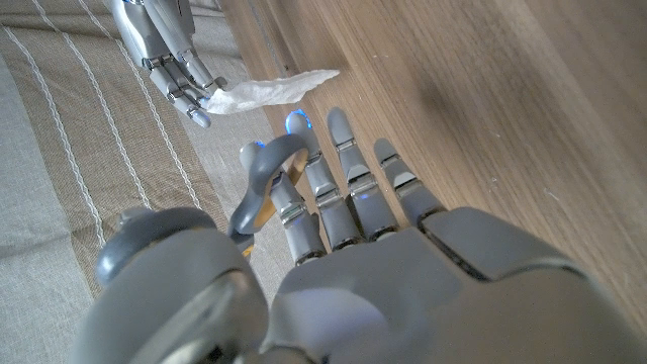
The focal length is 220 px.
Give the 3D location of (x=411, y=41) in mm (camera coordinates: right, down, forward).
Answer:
(85, -121, 204)

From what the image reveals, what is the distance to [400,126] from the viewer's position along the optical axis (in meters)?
0.248

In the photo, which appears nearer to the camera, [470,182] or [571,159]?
[571,159]

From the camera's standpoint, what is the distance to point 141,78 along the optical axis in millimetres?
677

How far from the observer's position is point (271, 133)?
2.440 feet

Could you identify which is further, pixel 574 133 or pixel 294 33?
pixel 294 33

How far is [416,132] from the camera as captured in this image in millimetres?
233

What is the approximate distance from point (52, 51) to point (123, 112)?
0.837 ft

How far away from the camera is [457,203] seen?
0.217 m

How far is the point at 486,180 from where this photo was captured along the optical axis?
0.186 meters

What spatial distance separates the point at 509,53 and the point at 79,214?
827 millimetres

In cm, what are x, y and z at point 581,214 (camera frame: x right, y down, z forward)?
(16.6, 1.6, 14.2)

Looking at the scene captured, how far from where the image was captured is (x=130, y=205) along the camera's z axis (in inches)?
22.93

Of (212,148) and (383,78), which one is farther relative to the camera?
(212,148)

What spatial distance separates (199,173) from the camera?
0.651 m

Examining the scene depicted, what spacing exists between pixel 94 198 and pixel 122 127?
0.625 feet

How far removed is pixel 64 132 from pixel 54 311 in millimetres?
405
